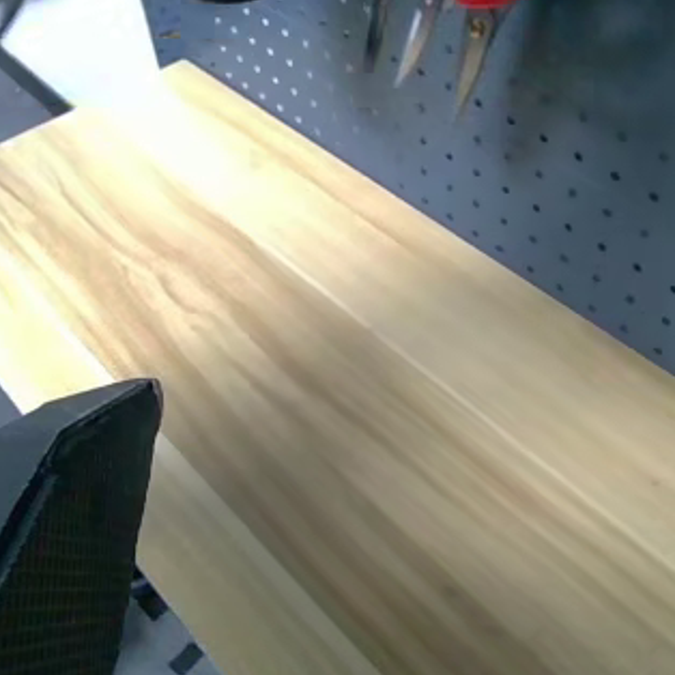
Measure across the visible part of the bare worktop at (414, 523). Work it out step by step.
Real size ≈ 28.9 cm
Opposite edges: (222, 670), (635, 354)
Size in pixels = √((635 − 222)² + (670 − 354)²) = 520 px
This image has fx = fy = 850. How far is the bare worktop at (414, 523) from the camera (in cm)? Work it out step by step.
Depth = focal length × real size / size in pixels = 850 × 28.9 / 520 = 47.2 cm
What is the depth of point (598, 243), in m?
0.500
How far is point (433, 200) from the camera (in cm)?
60.2
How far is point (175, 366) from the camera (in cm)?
52.0
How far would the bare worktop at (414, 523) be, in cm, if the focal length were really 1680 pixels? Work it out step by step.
Depth = focal length × real size / size in pixels = 1680 × 28.9 / 520 = 93.4 cm
